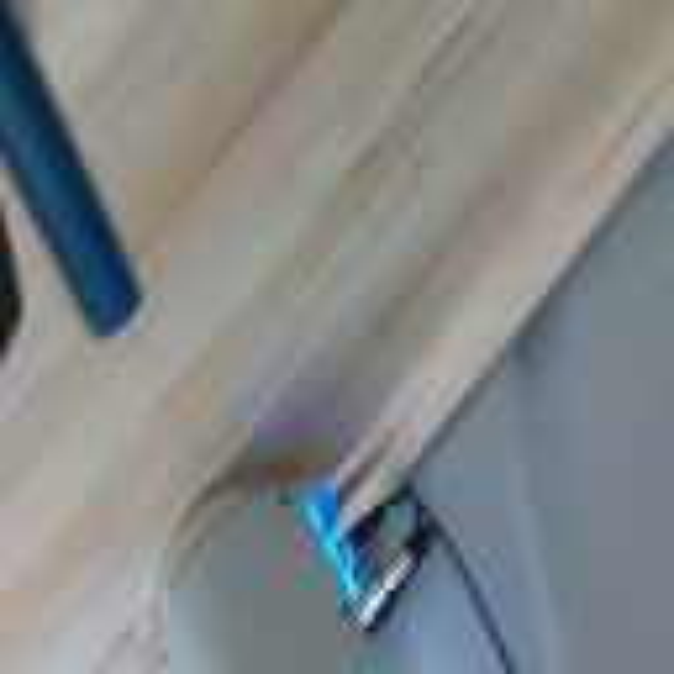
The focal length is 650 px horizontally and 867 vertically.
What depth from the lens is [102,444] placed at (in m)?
0.419

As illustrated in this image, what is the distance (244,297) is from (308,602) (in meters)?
0.191

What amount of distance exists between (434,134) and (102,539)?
320 mm

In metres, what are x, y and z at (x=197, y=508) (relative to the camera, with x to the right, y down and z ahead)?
(-0.107, 0.099, 0.498)

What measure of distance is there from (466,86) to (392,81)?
2.83 inches

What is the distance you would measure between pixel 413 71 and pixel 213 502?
10.97 inches

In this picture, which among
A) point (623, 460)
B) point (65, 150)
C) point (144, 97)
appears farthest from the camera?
point (623, 460)

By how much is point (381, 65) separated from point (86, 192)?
0.865 ft

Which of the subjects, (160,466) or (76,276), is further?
(160,466)

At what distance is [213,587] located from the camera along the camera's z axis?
492 mm

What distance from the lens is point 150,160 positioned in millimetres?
360

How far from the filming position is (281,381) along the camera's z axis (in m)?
0.493

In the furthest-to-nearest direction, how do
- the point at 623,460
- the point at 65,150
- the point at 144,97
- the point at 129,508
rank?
1. the point at 623,460
2. the point at 129,508
3. the point at 144,97
4. the point at 65,150

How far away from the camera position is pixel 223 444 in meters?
0.485

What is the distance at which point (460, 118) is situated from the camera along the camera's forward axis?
488mm

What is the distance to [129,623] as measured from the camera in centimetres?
50.8

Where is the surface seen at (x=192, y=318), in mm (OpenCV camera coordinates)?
(-94, -8, 419)

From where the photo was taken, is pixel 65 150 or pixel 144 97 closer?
pixel 65 150

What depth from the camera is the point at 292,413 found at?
516mm

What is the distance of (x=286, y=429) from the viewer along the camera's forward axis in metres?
0.520

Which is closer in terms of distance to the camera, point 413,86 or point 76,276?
point 76,276

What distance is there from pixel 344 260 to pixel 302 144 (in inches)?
3.41

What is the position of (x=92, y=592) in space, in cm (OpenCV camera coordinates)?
(-17.6, 13.8, 47.0)
